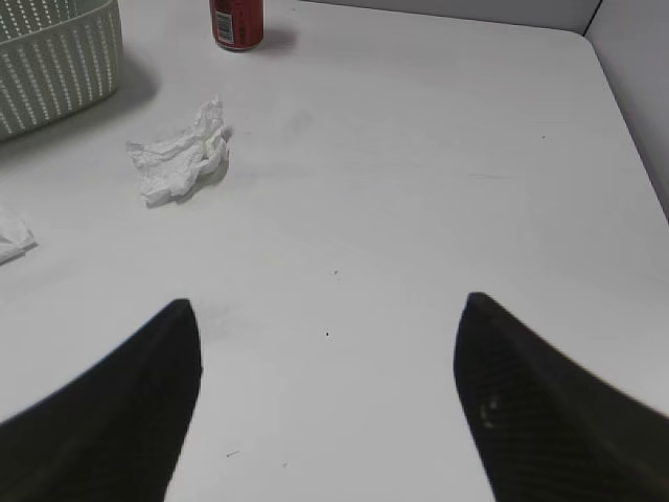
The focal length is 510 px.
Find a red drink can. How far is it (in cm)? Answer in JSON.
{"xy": [237, 25], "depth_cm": 54.9}
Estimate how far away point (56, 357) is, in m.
0.333
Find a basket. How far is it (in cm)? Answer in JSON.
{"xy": [61, 46], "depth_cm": 42.8}
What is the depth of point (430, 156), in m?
0.485
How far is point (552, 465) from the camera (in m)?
0.077
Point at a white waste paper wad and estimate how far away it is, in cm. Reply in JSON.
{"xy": [170, 164], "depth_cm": 44.4}
